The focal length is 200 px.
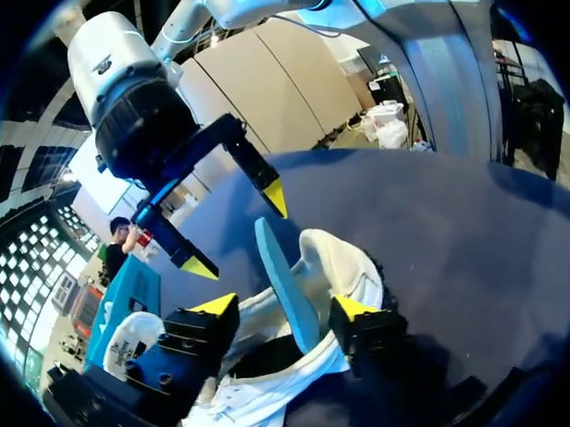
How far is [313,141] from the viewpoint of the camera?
2424 millimetres

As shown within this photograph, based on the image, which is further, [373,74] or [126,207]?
[373,74]

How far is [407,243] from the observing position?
197mm

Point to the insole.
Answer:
(281, 274)

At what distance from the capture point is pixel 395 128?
1.567 metres

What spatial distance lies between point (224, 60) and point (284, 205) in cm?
227.0

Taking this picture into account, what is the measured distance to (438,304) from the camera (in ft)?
0.422

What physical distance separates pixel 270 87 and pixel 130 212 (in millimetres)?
1963

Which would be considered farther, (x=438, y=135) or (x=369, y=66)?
(x=369, y=66)

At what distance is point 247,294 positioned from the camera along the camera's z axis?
291 millimetres

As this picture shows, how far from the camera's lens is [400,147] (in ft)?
5.237

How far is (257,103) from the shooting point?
6.360 ft

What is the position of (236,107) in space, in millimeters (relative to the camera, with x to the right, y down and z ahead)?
(-522, -1148, 1849)

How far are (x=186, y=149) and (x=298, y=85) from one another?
8.089 feet

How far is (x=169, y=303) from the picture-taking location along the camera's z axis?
411 millimetres

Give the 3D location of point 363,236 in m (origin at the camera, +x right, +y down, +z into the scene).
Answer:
(0.104, 0.030, 0.246)

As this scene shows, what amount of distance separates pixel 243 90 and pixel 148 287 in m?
2.077

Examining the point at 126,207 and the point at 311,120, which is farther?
the point at 311,120
